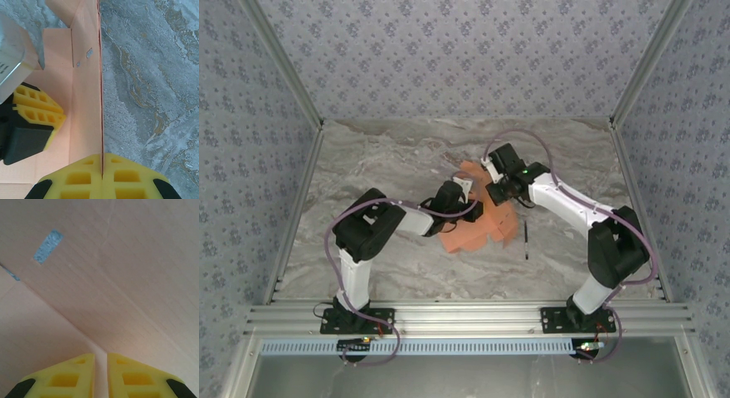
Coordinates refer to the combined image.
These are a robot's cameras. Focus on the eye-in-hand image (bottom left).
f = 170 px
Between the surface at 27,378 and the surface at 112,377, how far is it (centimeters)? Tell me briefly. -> The surface at 112,377 and the surface at 27,378 sit about 3.2cm from each other.
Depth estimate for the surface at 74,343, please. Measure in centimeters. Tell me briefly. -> The estimated depth of the surface at 74,343 from the camera is 9.6cm.
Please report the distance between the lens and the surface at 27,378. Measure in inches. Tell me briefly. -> The distance from the camera to the surface at 27,378 is 2.5in.
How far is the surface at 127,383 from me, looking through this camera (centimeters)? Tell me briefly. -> The camera is separated from the surface at 127,383 by 7.1cm.
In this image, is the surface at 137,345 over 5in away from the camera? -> Nope.
